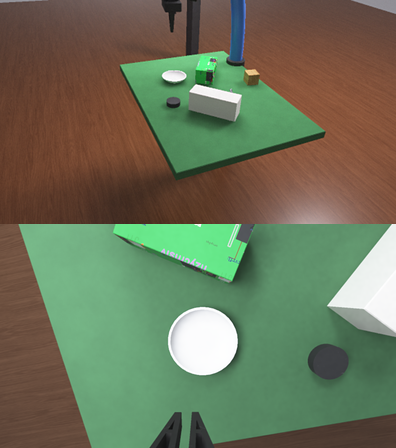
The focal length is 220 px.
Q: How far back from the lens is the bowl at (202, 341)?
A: roughly 33.2 centimeters
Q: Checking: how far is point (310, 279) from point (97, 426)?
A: roughly 41.4 centimeters
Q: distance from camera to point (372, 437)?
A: roughly 104.3 centimeters
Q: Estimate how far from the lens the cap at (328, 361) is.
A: roughly 31.9 centimeters
